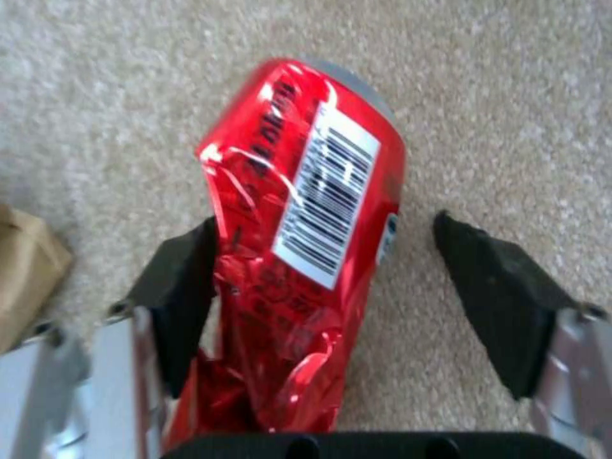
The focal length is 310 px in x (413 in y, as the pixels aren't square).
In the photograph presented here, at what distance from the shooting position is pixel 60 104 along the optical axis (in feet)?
0.51

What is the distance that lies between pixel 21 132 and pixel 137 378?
6.07 inches

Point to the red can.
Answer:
(299,243)

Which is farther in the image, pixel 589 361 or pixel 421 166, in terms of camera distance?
pixel 421 166

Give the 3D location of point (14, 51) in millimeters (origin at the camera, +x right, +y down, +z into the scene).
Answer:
(-154, -71, 161)

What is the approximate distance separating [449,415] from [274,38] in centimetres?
14.0

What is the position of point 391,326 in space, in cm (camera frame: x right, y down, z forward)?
(3.3, 2.9, 12.3)

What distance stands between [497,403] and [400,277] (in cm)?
4.9

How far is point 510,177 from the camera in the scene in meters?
0.12

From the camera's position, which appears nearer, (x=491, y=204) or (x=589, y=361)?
(x=589, y=361)

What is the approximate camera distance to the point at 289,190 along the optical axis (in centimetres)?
9.7

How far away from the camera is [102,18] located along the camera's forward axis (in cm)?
15.5

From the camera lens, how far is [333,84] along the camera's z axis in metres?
0.10

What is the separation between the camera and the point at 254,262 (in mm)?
98

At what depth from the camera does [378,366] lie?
0.12m

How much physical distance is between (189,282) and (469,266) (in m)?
0.10

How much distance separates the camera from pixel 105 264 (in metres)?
0.14

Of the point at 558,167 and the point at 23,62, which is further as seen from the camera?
the point at 23,62
